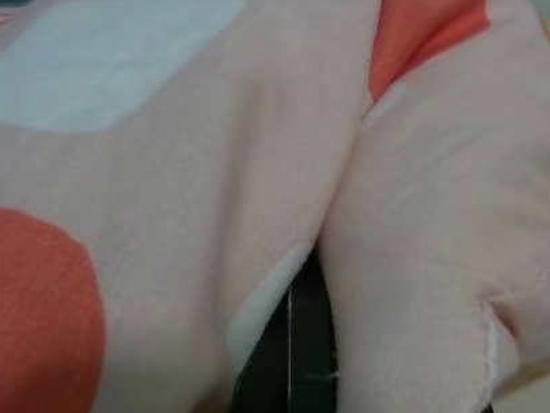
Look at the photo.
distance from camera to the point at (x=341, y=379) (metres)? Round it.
0.07 metres, roughly.
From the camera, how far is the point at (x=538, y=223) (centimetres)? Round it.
It's roughly 9 centimetres from the lens.
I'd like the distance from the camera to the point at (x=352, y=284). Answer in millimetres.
The depth is 75 millimetres.
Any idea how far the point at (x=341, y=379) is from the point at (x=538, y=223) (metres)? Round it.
The distance is about 0.05 metres.
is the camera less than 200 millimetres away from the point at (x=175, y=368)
yes
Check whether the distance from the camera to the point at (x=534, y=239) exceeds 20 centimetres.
no
